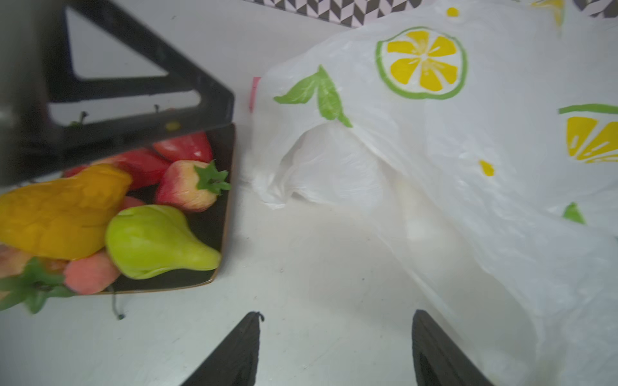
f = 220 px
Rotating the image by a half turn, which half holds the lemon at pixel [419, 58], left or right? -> Left
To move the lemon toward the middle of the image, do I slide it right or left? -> Left
